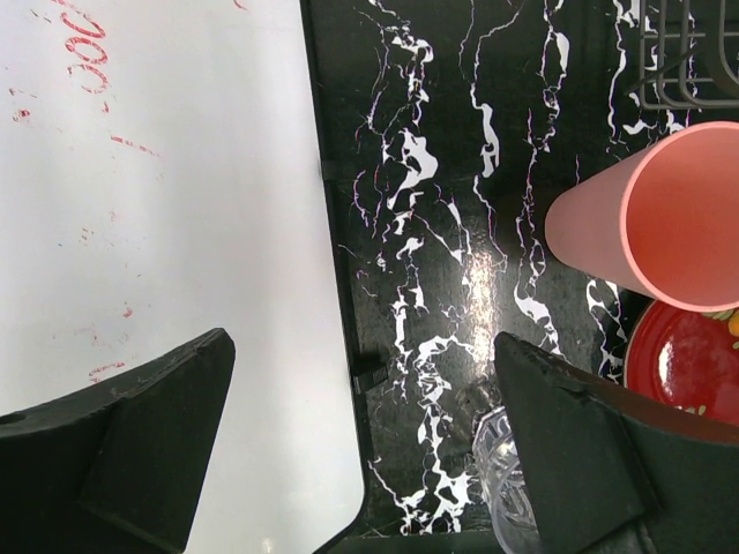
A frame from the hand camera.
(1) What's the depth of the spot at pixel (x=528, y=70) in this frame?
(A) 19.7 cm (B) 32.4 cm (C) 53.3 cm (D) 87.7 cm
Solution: (B)
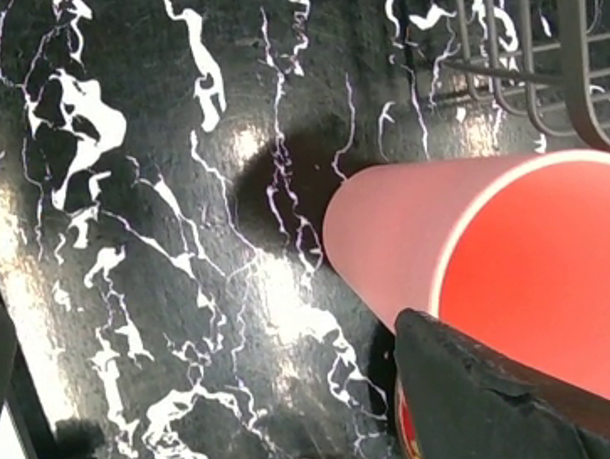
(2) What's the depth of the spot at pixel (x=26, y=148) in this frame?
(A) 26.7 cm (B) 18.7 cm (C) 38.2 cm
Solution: (A)
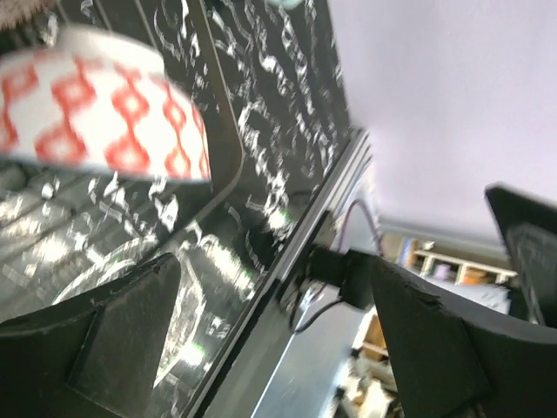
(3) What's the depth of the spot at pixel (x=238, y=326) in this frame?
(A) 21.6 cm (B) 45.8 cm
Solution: (B)
